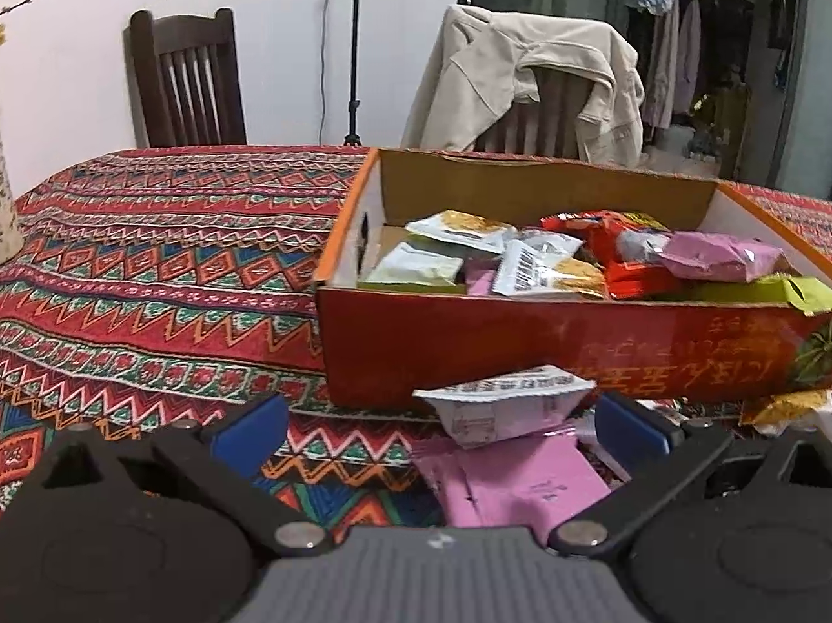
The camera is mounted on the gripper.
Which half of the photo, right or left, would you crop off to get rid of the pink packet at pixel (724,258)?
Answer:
Right.
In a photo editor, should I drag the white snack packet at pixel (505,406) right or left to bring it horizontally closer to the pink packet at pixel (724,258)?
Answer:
Right.
